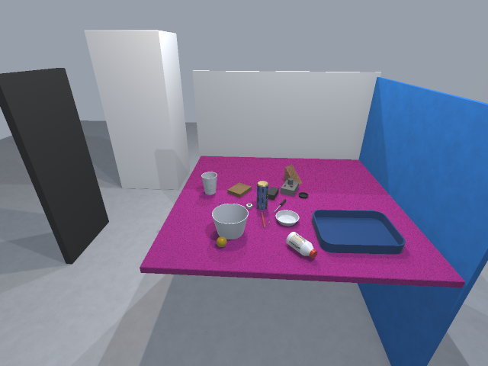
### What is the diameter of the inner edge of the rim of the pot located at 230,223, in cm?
14.4

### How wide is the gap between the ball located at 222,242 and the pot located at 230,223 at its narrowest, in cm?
1.8

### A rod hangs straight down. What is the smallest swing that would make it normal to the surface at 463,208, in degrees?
90

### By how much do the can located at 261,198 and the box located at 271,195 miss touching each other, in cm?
6.0

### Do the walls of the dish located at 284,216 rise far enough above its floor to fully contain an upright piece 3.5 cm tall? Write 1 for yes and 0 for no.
0

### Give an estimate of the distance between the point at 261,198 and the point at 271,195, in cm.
12.1

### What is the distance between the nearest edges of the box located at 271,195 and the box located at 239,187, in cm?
10.3

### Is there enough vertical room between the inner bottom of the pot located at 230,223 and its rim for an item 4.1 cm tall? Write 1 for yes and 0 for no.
1

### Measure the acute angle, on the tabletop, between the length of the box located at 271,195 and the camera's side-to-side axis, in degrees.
67

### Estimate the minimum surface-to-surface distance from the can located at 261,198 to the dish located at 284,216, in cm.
7.3

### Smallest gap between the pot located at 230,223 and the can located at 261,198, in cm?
13.2

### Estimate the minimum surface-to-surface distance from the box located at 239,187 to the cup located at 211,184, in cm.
6.2

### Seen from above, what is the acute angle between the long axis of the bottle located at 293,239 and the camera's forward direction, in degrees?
37

